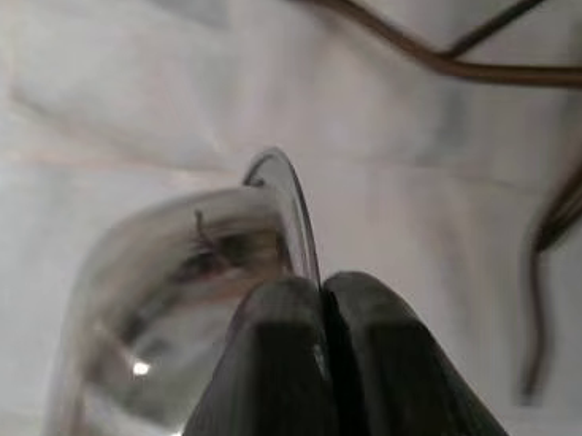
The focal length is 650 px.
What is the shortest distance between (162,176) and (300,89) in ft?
0.722

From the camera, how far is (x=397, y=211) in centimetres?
83.6

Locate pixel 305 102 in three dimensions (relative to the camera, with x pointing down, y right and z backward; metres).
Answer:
(-0.144, 0.018, -0.825)

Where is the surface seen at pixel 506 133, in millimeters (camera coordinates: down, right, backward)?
(-118, 308, -938)

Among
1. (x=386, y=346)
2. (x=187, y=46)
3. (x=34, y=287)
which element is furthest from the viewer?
(x=187, y=46)

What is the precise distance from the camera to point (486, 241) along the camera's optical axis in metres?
0.881

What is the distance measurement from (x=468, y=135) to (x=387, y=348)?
88.0 centimetres

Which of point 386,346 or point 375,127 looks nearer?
point 386,346

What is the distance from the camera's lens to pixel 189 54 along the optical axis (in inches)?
30.63

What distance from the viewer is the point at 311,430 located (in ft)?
0.196

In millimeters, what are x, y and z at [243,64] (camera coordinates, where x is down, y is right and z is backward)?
(-188, -59, -804)

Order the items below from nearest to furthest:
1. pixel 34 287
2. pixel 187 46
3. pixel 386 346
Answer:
1. pixel 386 346
2. pixel 34 287
3. pixel 187 46

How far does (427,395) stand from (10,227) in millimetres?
636

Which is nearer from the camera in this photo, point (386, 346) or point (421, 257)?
point (386, 346)

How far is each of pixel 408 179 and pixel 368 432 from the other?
807 millimetres

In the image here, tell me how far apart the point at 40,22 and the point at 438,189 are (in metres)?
0.526

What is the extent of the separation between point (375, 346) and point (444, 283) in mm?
793

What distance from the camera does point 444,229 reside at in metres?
0.858

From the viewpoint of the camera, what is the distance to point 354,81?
2.813 ft

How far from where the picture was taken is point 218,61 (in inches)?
31.16

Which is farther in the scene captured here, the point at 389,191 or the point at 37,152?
the point at 389,191

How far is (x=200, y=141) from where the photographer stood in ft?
2.482

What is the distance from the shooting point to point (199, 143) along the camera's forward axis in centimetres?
75.5
